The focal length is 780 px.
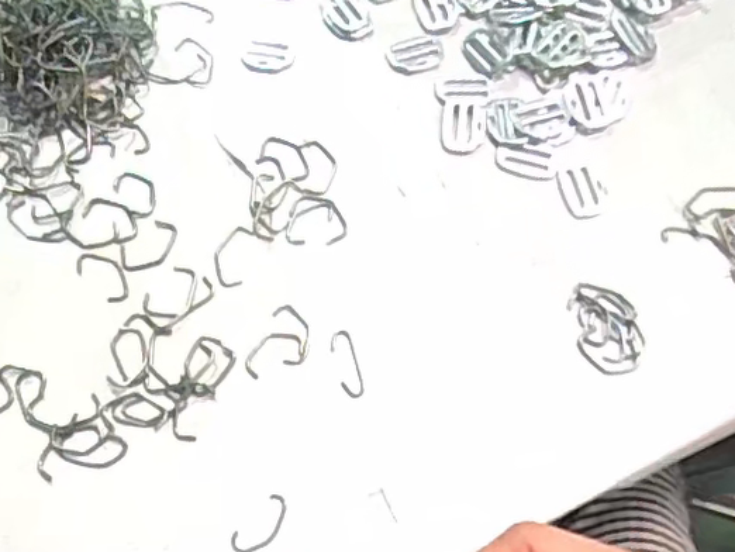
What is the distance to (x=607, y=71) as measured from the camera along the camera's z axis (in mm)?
466

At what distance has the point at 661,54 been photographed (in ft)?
1.553

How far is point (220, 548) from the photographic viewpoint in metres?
0.369

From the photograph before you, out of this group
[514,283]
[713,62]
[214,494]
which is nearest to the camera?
[214,494]

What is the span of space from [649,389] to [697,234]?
3.85 inches

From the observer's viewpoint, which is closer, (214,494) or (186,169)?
(214,494)

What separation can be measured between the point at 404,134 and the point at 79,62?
19.7 cm

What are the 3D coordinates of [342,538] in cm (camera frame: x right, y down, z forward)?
(-1.2, 12.4, 37.1)

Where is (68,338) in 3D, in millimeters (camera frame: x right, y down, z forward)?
(-156, 33, 409)

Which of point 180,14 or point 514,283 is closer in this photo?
point 514,283

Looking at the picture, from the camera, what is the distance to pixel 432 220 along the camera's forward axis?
1.426ft

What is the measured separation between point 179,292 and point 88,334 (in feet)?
0.168

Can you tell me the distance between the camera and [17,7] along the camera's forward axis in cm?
45.7

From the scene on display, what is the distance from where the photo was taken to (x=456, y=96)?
46.2 centimetres

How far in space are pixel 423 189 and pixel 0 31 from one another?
0.261 meters

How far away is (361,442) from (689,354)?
6.74 inches

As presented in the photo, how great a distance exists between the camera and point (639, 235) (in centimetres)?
43.0

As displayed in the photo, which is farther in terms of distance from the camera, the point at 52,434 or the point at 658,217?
the point at 658,217

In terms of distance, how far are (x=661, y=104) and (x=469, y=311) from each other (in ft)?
0.567

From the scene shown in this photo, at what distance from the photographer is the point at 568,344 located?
405 mm

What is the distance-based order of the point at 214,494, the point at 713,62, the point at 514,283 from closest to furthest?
the point at 214,494
the point at 514,283
the point at 713,62

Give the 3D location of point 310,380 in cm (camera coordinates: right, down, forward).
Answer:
(-2.9, 5.4, 40.0)

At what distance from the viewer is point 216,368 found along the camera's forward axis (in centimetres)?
40.2
